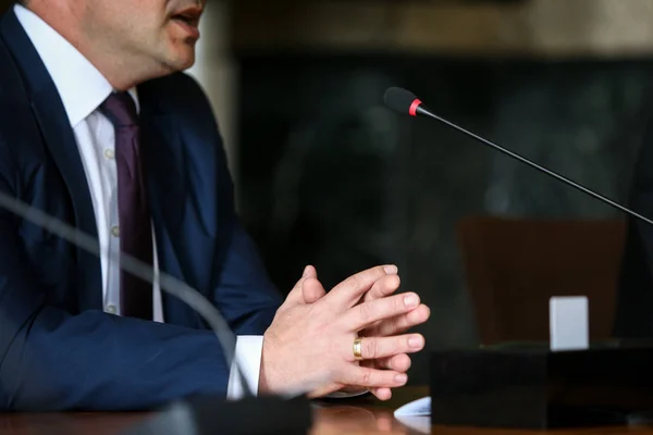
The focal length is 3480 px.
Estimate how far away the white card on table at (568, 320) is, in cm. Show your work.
Edges: (568, 296), (568, 350)
Physical span ≈ 5.5 cm
Span in pixels = 350 - 296 = 54 px
Distance from the camera = focal length * physical span / span in pixels = 3480 * 5.5 / 54 = 354.4 cm
